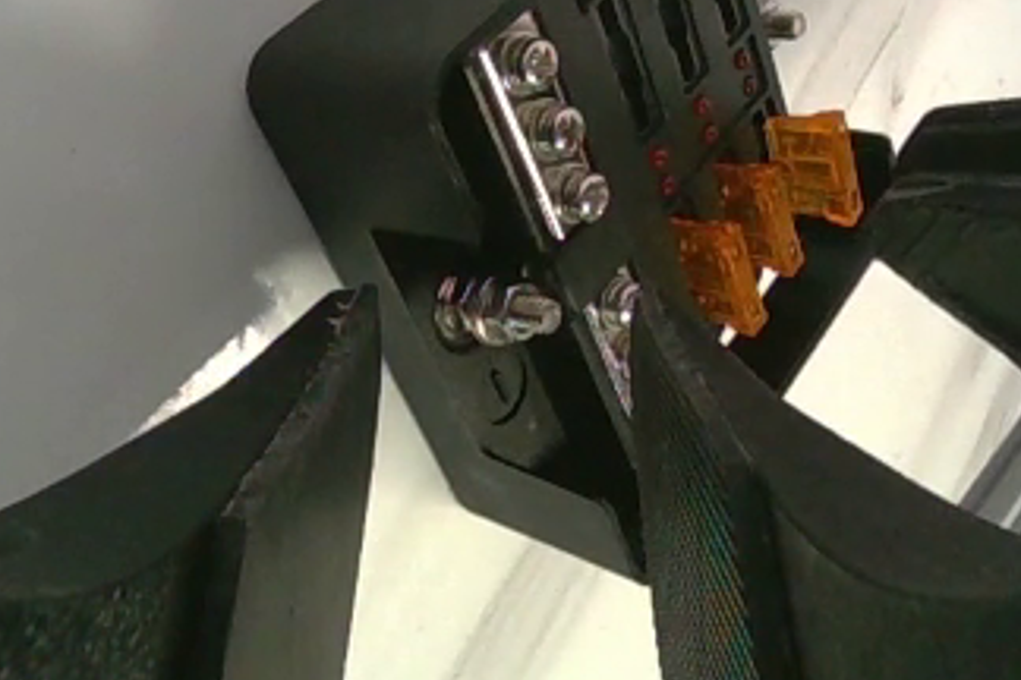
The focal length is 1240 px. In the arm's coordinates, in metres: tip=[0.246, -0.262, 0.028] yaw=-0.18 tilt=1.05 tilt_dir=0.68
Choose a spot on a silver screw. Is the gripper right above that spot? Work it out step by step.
Silver screw: pixel (556, 127)
Where the gripper would land: (451, 304)
Offset right in the picture ≈ 0.009 m
Offset up in the picture ≈ 0.021 m
Picture right, in the arm's axes = (cos(yaw), sin(yaw)) = (cos(-0.18), sin(-0.18)) = (0.984, -0.179)
Picture up, in the arm's axes = (-sin(yaw), cos(yaw)) = (0.179, 0.984)
Move = offset right · picture right + offset up · picture up = 0.009 · (0.984, -0.179) + 0.021 · (0.179, 0.984) = (0.013, 0.019) m
Target = tip + move = (0.246, -0.262) + (0.013, 0.019) = (0.259, -0.243) m
Length of the move = √(0.013² + 0.019²) = 0.023 m
Lined up (within 0.02 m)? 0.023 ≥ 0.02, so no
